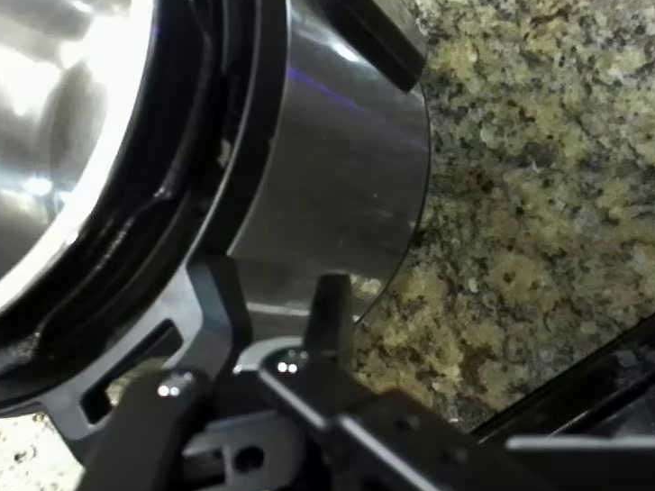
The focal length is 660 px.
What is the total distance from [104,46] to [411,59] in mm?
153

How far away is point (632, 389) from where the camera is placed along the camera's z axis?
0.833 ft

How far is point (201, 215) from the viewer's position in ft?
0.654

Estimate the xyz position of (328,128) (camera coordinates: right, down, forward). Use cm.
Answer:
(0.1, -4.1, 23.3)

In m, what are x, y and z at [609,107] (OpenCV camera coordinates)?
(0.145, -0.071, 0.325)

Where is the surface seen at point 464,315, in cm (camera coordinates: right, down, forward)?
(7.4, 3.8, 35.0)

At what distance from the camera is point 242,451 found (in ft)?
0.379

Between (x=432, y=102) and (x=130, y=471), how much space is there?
0.309 metres

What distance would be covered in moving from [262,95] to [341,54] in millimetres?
56

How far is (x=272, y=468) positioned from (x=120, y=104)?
0.361ft

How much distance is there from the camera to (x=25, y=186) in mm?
335

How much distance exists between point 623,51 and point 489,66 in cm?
7.1

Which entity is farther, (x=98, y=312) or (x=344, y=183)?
(x=344, y=183)

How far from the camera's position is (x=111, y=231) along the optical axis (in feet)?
0.639

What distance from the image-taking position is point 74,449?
20.8 centimetres

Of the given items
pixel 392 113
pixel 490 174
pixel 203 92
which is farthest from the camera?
pixel 490 174

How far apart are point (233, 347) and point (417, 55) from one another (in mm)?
163

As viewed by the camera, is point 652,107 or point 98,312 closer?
point 98,312

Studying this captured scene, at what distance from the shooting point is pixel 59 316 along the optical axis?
8.11 inches

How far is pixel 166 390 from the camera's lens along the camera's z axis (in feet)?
0.359

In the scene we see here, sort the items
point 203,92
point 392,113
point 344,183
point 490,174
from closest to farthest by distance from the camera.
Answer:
point 203,92 < point 344,183 < point 392,113 < point 490,174

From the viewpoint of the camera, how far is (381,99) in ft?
0.901
